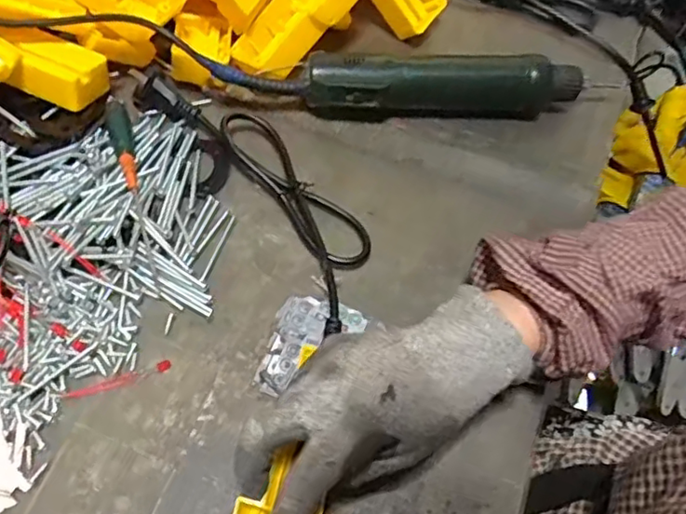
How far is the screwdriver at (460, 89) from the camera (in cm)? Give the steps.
Edge pixels: (303, 87), (586, 87)
Real span across the view ≈ 22.0 cm
Span in the image = 586 - 303 = 283 px
Focal length ≈ 600 px
Depth = focal length · real span / span in the image = 600 · 22.0 / 283 = 46.6 cm
